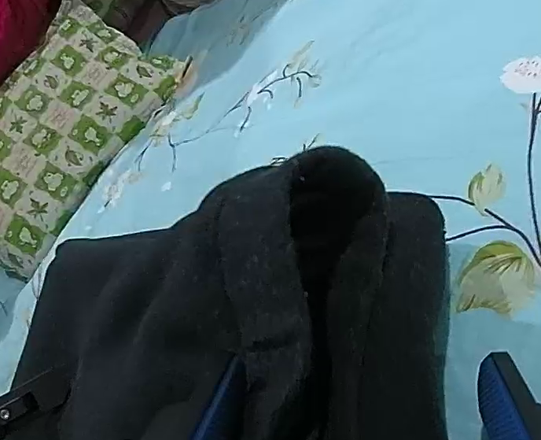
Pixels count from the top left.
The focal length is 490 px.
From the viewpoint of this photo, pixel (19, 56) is 577 millimeters away.
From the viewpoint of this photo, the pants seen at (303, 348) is 112 millimeters away.
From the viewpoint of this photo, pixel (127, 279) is 202 millimeters away.
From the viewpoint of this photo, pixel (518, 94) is 200 millimeters away.
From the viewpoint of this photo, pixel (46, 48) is 577 millimeters away.
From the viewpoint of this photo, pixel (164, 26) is 718 millimeters away.
